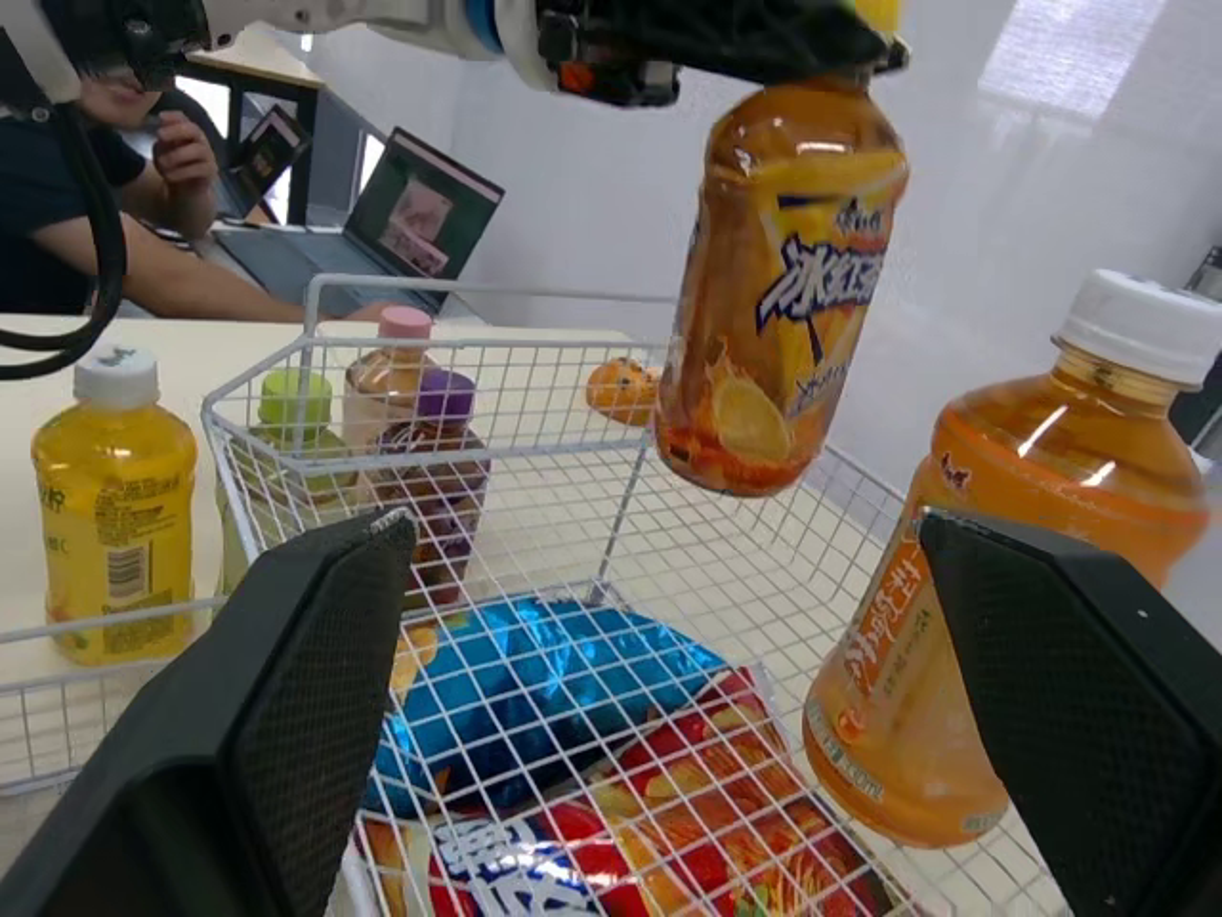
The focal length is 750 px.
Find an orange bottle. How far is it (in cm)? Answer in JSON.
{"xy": [804, 167], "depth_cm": 19.1}
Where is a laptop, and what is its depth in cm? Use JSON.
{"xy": [417, 220], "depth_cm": 123.1}
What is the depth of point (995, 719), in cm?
8.6
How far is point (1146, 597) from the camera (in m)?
0.071
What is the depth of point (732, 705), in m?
0.328
